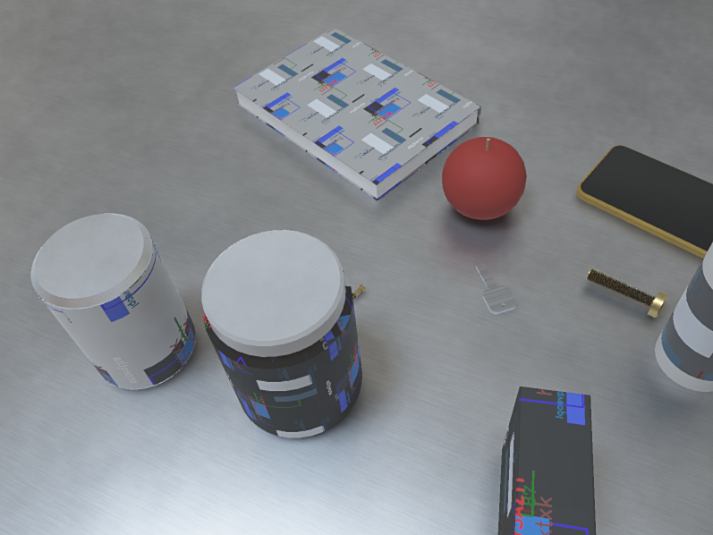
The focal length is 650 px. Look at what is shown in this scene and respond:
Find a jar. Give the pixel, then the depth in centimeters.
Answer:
[284, 331], 34.2 centimeters

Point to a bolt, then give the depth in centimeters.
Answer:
(630, 292), 46.9 centimeters

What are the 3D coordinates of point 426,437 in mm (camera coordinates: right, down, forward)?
(46, 111, 425)

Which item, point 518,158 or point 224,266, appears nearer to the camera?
point 224,266

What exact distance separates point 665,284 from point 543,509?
0.249 meters

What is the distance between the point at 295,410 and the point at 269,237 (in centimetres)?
10.5

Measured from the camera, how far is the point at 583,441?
1.069ft

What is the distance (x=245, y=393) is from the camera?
1.277 feet

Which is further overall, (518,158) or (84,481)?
(518,158)

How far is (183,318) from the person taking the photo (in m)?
0.453

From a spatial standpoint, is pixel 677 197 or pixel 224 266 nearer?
pixel 224 266

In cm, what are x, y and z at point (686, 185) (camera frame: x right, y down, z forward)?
(27.0, -6.7, 53.3)

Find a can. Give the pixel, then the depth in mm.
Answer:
[115,299], 380 mm

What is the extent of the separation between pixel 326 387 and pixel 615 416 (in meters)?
0.193

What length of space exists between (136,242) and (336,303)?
0.137 m

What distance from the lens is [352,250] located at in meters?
0.525

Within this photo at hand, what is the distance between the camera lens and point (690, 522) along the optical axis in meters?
0.382

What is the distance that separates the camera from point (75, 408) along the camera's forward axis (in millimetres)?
455

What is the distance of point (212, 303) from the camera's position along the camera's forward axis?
14.01 inches

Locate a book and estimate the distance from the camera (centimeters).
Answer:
[358, 110], 60.1 centimeters

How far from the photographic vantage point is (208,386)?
459 millimetres
